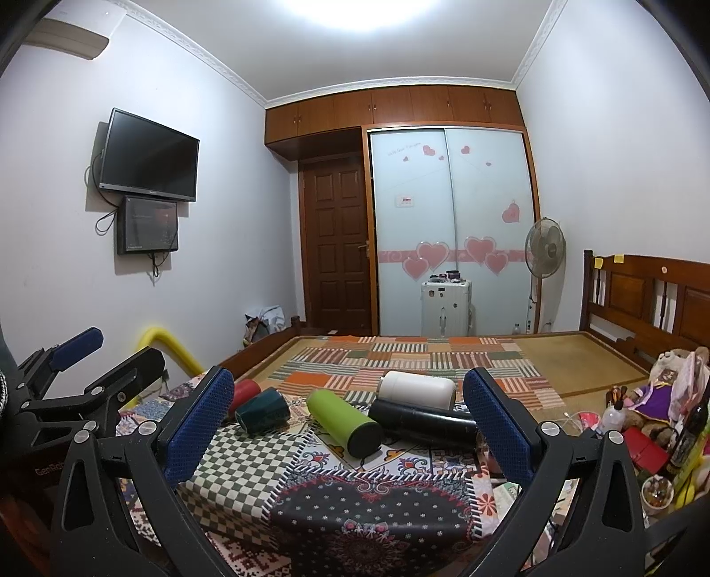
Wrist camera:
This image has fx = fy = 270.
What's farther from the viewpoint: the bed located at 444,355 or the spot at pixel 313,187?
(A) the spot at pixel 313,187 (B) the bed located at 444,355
(A)
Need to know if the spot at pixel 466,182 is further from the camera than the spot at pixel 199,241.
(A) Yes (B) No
(A)
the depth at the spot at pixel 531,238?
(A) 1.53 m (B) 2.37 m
(A)
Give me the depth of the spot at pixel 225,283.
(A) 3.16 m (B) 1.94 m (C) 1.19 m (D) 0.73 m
(B)
